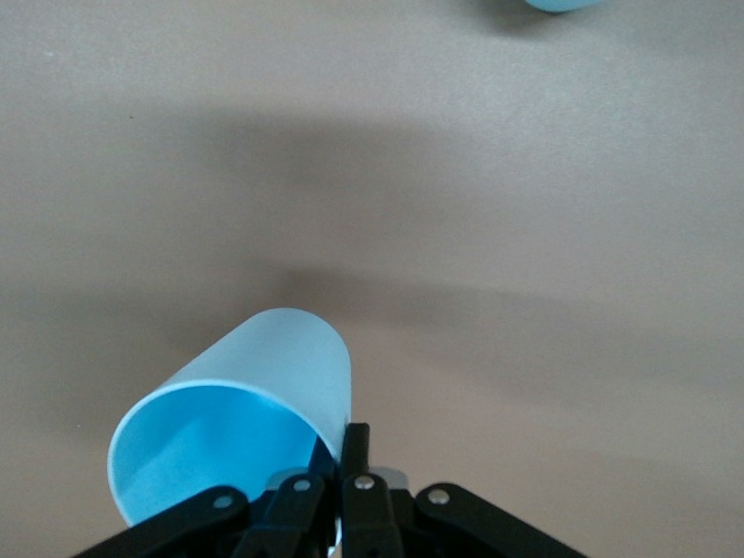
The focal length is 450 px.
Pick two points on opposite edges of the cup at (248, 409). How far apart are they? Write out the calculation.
Actual span ≈ 9.0 cm
Edge pixels: (108, 476), (349, 362)
Span in the image = √((349 − 108)² + (476 − 362)²) = 267 px
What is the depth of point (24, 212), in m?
0.30
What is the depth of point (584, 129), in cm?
24.8
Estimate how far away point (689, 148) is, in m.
0.24
